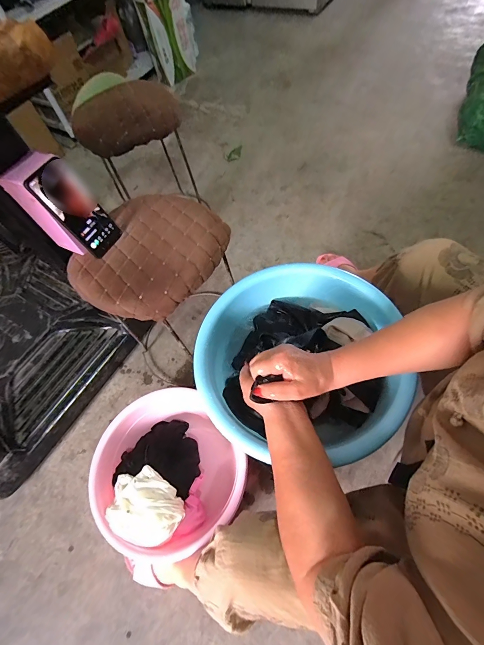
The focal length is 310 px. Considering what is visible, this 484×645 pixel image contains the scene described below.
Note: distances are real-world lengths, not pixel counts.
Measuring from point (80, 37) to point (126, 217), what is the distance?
151.1 cm

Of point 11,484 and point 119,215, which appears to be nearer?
point 119,215

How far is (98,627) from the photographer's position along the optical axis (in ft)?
2.149

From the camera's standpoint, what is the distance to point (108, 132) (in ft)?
2.834

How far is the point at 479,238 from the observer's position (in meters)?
1.159

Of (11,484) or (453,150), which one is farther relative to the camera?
(453,150)

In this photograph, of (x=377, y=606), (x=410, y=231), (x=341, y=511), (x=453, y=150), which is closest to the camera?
(x=377, y=606)

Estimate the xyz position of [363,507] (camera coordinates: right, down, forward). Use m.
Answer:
(0.170, 0.259, 0.409)

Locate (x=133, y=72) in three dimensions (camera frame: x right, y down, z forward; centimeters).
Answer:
(-59.3, -137.2, 176.6)

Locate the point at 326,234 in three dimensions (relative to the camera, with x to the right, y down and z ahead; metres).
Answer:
(0.323, -0.333, 1.169)

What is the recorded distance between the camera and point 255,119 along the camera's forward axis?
1.685 meters

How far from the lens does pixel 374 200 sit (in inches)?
50.57

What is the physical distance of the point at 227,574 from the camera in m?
0.360

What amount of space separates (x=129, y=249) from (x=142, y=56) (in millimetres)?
1760

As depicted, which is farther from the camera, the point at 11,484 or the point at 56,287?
the point at 56,287

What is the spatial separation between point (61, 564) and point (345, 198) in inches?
59.53

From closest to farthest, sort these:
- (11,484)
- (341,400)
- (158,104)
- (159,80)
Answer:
(341,400) → (11,484) → (158,104) → (159,80)

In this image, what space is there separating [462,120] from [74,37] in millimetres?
1787

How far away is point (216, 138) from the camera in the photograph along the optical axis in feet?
5.217

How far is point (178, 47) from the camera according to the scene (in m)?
1.736

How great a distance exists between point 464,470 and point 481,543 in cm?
5.0

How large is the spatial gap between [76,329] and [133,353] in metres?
0.184

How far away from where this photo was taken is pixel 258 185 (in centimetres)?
136.4
